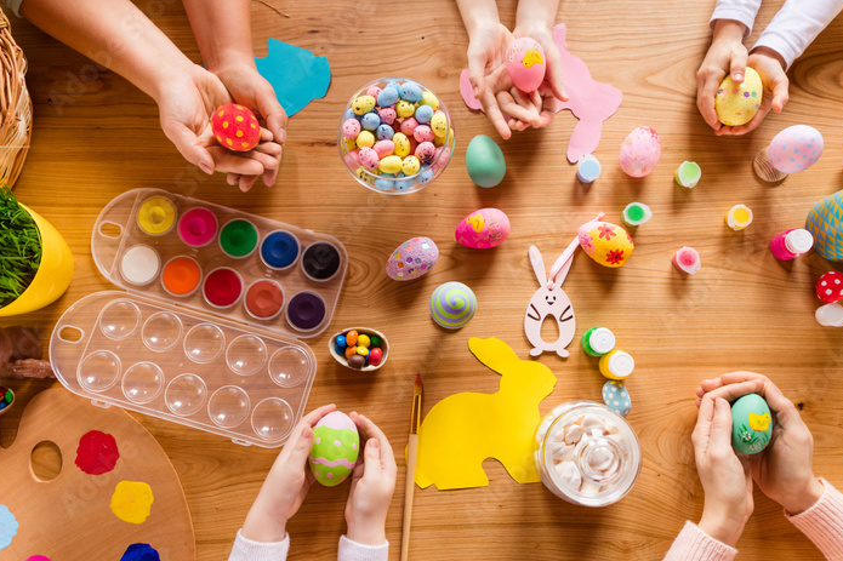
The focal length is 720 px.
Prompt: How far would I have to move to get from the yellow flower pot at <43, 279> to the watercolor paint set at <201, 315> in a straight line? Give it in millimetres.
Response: ~123 millimetres.

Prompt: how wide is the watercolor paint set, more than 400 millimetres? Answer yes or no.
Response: No.

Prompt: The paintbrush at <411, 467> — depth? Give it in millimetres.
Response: ~580 millimetres.

